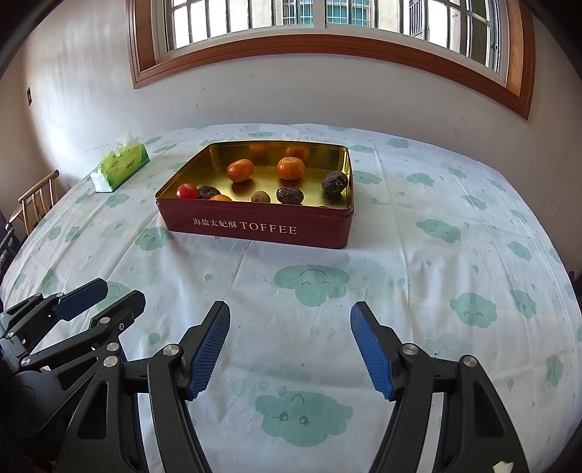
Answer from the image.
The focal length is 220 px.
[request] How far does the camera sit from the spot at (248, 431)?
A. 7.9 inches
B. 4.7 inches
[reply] B.
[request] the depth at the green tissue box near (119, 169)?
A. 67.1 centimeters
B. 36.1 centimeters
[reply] B.
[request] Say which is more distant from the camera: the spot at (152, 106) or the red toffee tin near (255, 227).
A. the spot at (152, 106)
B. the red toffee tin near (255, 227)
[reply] A.
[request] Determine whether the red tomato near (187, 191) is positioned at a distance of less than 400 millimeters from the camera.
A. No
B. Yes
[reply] B.
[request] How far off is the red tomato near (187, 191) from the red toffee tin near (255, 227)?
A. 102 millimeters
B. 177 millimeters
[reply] A.
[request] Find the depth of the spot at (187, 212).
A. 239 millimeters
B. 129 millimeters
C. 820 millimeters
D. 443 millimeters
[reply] A.
